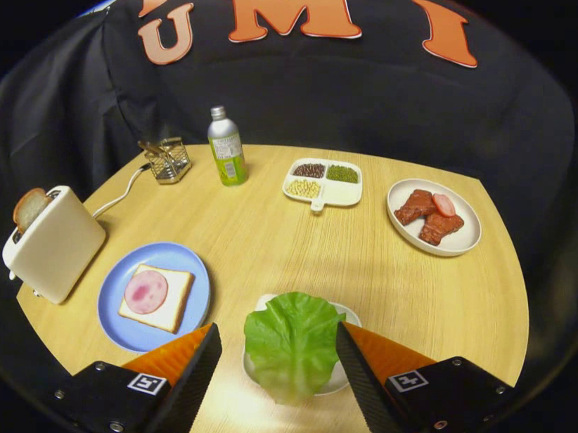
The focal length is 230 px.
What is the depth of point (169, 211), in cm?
46.5
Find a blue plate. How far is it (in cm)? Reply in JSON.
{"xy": [136, 337], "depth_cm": 25.1}
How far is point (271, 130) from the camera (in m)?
0.671
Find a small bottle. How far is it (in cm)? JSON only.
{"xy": [224, 138], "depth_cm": 39.6}
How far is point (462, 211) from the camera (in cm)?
35.2
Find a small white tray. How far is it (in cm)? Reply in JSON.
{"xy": [339, 192], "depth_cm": 42.9}
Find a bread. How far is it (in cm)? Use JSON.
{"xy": [164, 319], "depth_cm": 26.2}
